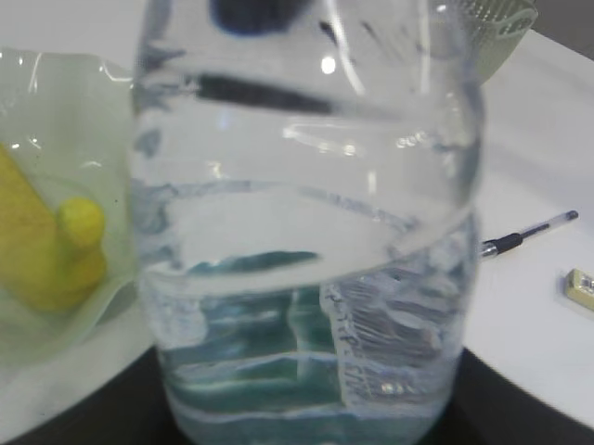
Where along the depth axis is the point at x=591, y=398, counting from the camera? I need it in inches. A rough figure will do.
The camera is 10 inches from the point at x=591, y=398.
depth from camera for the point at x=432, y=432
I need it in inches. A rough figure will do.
The depth is 3 inches.
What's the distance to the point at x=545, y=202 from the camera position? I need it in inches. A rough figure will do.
Depth: 16 inches.
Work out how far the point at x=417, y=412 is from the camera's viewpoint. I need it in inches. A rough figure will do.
I'd say 3 inches.
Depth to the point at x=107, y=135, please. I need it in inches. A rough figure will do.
The point at x=107, y=135 sits about 12 inches away.
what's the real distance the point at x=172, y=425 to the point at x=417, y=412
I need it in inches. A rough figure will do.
Looks like 2 inches.
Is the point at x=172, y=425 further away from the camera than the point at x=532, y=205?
Nope.
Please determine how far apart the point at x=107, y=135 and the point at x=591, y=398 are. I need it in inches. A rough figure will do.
Somewhere around 13 inches.
